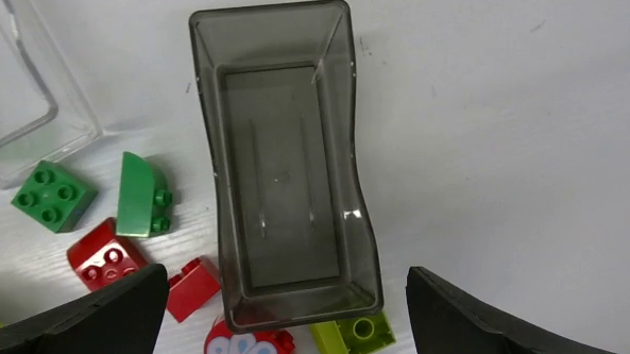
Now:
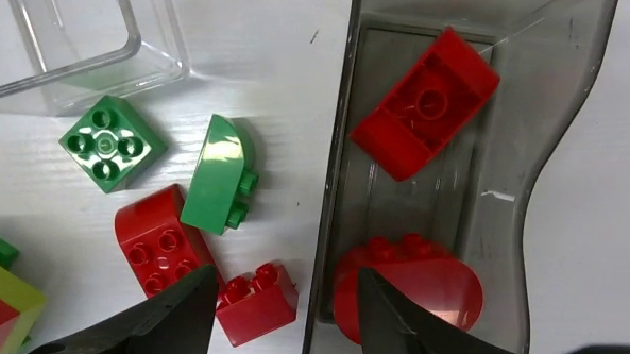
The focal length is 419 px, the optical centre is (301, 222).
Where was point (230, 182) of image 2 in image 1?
[146, 196]
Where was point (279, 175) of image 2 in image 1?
[188, 191]
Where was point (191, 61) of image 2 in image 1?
[102, 124]
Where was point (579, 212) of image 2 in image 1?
[410, 162]
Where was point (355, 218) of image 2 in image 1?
[252, 208]
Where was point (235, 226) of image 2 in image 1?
[160, 232]
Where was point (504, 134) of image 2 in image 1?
[339, 122]
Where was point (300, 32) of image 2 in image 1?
[177, 87]
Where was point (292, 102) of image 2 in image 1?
[184, 136]
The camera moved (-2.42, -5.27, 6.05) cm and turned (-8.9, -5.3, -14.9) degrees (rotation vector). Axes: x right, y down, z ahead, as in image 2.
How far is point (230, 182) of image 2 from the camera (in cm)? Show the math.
Match in image 1: (146, 196)
Lens distortion: small
Corrected for the turn = (146, 196) rotated by (8.9, 5.3, 14.9) degrees = (205, 97)
Parallax in y = 97 − 182 = -85 px
Pixels from centre = 97 − 222 = -125 px
Depth = (focal length × move down − pixels from centre × move ahead) / parallax = (419 × (-5.27) − (-125) × 6.05) / (-85) = (-2208.13 − (-756.25)) / (-85) = -1451.88 / (-85) = 17.1 cm
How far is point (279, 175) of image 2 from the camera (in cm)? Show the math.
Match in image 1: (188, 191)
Lens distortion: small
Corrected for the turn = (188, 191) rotated by (8.9, 5.3, 14.9) degrees = (246, 103)
Parallax in y = 103 − 175 = -72 px
Pixels from centre = 103 − 222 = -119 px
Depth = (focal length × move down − pixels from centre × move ahead) / parallax = (419 × (-5.27) − (-119) × 6.05) / (-72) = (-2208.13 − (-719.95)) / (-72) = -1488.18 / (-72) = 20.7 cm
